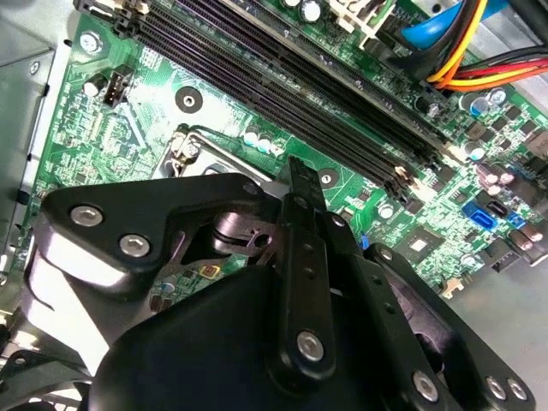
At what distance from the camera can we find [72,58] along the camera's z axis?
138mm

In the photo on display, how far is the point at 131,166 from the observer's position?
166 mm

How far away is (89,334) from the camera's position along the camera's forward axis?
6.7 centimetres

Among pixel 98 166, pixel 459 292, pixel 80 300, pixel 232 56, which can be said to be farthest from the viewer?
pixel 459 292

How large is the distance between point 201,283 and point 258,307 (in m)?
0.143

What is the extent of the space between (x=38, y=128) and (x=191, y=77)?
82 millimetres

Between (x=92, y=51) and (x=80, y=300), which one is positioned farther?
(x=92, y=51)

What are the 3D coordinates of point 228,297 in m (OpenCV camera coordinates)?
(-0.010, 0.021, 0.076)

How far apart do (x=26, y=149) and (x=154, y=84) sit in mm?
79

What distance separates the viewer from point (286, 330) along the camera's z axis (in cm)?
6.6

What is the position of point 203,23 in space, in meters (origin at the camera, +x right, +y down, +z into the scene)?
(-0.027, -0.070, 0.132)

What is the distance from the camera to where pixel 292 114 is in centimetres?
14.8

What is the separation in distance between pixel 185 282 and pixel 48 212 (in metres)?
0.150

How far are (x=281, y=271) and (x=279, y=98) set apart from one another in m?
0.086

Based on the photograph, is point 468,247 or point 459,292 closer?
point 468,247

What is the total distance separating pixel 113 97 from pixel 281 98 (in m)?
0.069

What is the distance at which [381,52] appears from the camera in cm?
12.1

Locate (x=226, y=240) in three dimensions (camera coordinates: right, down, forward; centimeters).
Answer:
(-1.6, 1.3, 11.8)

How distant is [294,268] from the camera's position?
8.5 cm

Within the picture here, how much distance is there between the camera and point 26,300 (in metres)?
0.078

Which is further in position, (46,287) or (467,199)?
(467,199)

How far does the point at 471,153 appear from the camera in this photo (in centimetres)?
15.7

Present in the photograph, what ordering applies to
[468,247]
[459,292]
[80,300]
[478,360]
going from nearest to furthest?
[80,300]
[478,360]
[468,247]
[459,292]
